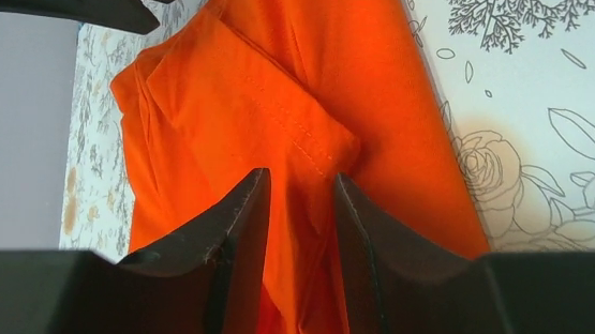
### Please report the distance between the fingertips and the orange cloth located at <296, 77>. Report lengths in inches. Roughly is fine. Say it as you would aloud.
Two inches.

